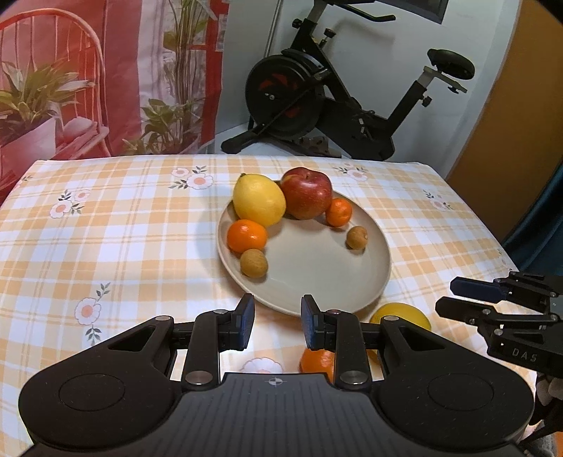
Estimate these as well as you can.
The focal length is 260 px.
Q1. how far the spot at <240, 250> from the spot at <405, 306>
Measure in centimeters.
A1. Best guess: 17.1 cm.

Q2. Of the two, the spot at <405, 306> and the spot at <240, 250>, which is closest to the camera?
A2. That's the spot at <405, 306>.

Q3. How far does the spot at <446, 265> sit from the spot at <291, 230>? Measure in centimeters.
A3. About 23.4 cm apart.

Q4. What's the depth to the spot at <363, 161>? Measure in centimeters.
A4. Its depth is about 49.8 cm.

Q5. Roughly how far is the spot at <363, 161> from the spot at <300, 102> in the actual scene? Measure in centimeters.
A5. They're about 84.3 cm apart.

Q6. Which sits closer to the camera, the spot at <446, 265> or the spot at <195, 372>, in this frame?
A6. The spot at <195, 372> is in front.

